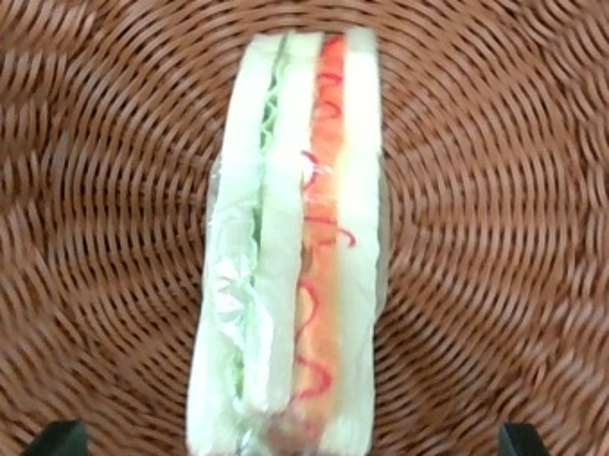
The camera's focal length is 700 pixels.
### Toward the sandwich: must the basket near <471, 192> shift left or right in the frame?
left

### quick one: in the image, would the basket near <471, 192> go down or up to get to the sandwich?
down

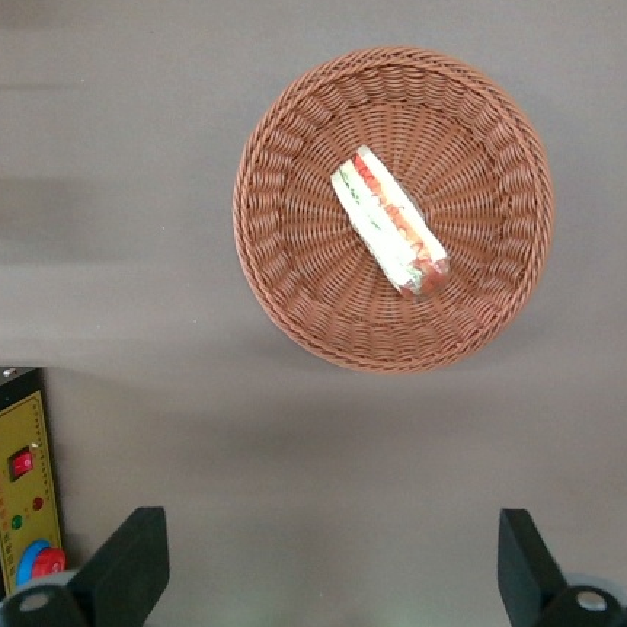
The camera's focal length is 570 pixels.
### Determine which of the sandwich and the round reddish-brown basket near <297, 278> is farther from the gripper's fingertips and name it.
round reddish-brown basket

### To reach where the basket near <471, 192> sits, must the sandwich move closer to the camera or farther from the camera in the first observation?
farther

